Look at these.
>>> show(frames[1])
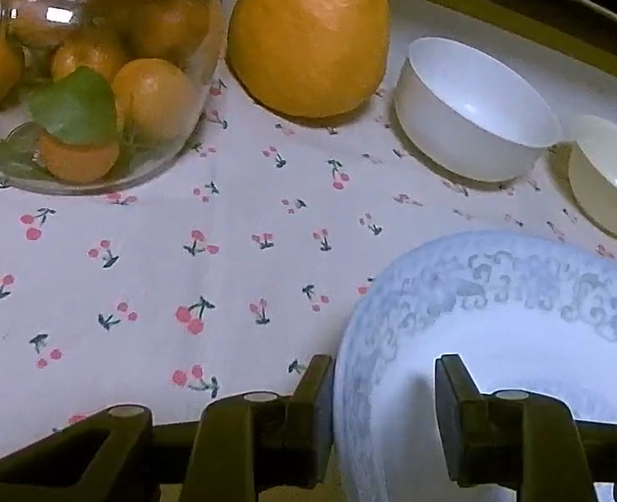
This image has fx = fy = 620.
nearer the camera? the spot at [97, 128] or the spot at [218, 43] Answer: spot at [97, 128]
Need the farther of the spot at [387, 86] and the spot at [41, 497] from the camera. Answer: spot at [387, 86]
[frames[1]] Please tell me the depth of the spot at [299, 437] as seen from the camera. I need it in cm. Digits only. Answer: 10.2
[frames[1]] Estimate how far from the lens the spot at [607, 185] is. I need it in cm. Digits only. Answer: 34.7
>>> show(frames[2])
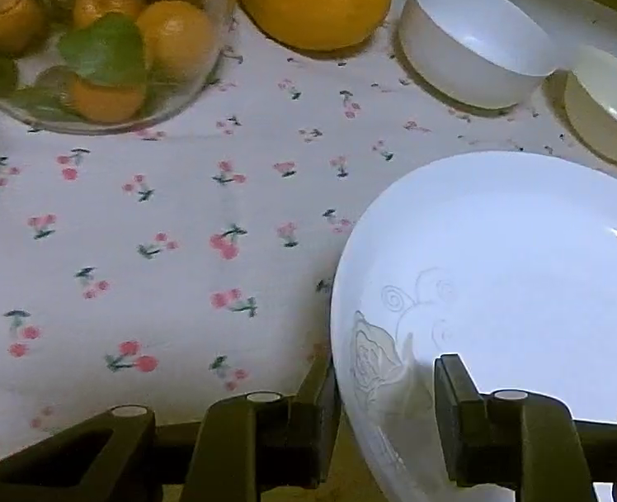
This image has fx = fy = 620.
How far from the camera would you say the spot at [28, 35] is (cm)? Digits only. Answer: 22.6
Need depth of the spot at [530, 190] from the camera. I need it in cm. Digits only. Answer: 19.9
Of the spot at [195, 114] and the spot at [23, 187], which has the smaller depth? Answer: spot at [23, 187]
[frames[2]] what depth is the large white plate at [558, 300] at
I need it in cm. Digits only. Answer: 19.4
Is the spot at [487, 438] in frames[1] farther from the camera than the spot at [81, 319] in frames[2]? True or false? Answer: false
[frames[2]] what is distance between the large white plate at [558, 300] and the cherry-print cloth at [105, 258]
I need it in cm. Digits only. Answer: 16.1
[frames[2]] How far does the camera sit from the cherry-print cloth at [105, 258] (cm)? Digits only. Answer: 21.7
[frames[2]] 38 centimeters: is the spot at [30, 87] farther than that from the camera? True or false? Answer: false
